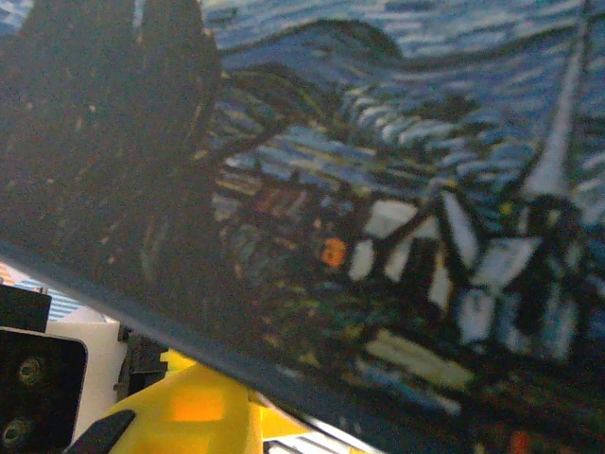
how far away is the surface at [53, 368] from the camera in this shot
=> Looks like 131 millimeters.
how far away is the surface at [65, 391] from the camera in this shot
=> Looks like 135 millimeters.
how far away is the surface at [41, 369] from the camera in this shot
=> Looks like 127 millimeters.
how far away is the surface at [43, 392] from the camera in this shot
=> Looks like 127 millimeters.
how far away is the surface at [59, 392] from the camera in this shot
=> Looks like 132 millimeters.
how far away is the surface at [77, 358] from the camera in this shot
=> Looks like 140 millimeters.
